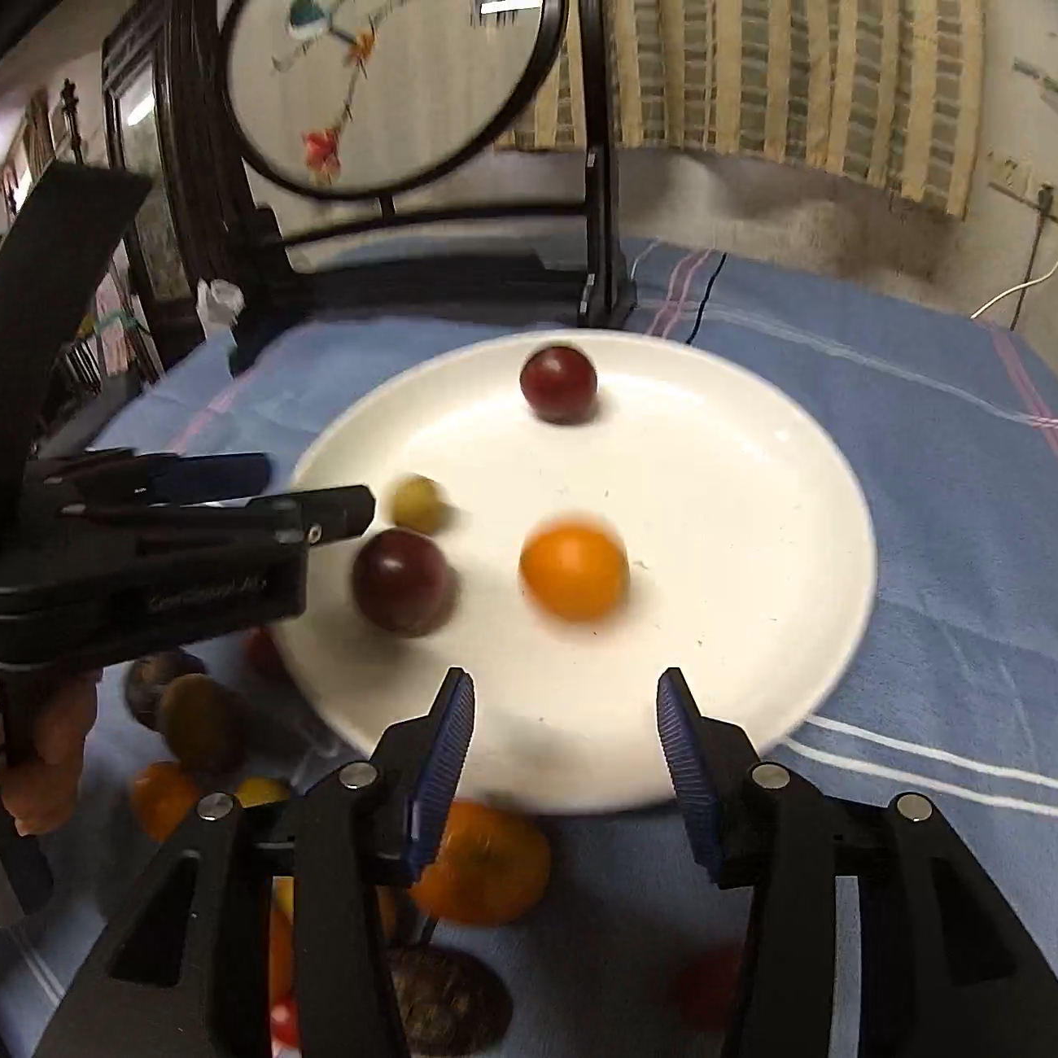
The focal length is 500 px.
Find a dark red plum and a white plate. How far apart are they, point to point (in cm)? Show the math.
Dark red plum: pixel (402, 580), depth: about 17.4 cm
White plate: pixel (727, 505), depth: about 22.5 cm
Gap across the image: about 13.8 cm
Depth gap = 22.5 - 17.4 = 5.1 cm
Distance = sqrt(gap across the image^2 + depth gap^2) = sqrt(13.8^2 + 5.1^2) = 14.7 cm
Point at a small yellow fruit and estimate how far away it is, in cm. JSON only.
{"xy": [418, 503], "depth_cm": 21.4}
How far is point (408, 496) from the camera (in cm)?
21.3
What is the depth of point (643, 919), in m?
0.125
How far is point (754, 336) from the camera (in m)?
0.341
